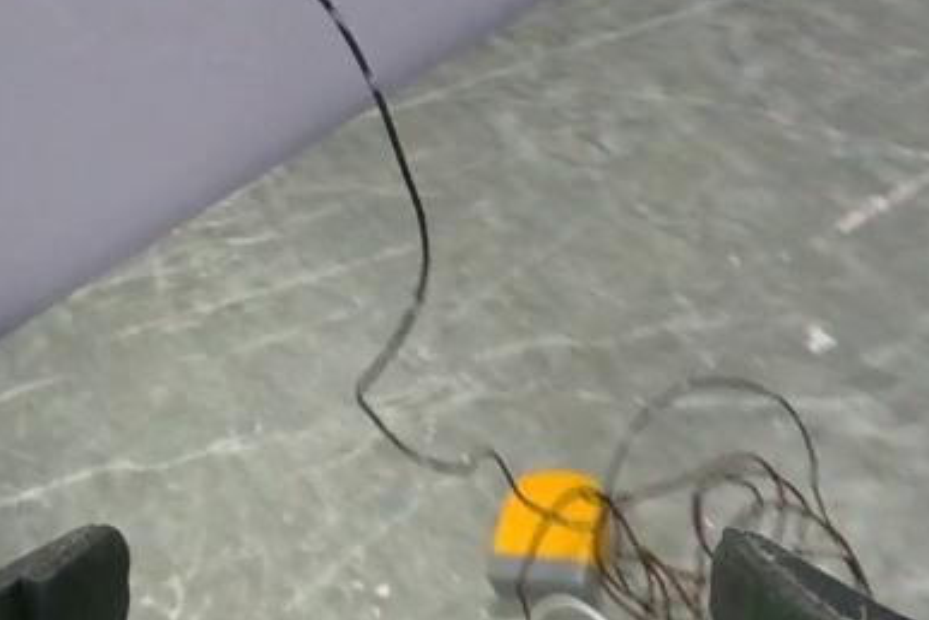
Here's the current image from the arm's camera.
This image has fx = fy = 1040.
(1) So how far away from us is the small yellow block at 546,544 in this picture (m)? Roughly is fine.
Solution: 0.42 metres
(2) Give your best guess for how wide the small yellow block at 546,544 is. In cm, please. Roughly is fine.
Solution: 5 centimetres
